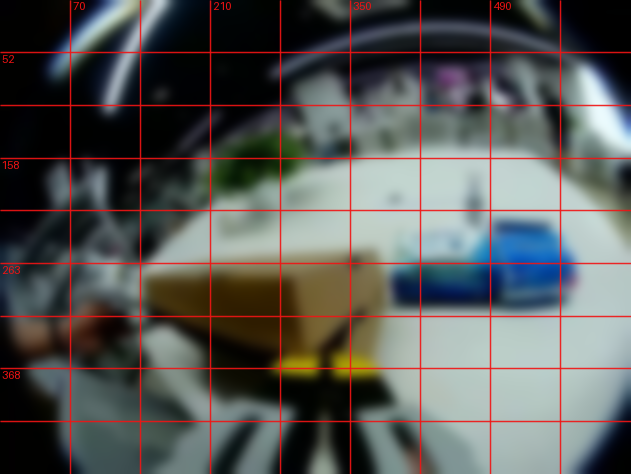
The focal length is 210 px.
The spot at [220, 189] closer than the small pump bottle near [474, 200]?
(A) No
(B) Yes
A
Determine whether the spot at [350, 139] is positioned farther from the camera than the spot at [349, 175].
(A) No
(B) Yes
B
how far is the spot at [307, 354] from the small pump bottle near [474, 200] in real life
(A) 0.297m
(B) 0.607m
A
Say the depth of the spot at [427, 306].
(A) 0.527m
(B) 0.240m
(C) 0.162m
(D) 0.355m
B
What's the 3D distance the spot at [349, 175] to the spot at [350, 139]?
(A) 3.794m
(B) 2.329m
A
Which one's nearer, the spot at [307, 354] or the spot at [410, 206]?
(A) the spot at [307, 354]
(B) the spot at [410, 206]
A
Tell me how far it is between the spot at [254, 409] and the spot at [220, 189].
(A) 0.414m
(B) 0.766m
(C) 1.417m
B
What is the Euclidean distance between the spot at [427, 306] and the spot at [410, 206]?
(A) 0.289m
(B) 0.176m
A
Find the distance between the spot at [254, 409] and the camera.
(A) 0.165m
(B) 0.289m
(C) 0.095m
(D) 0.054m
D
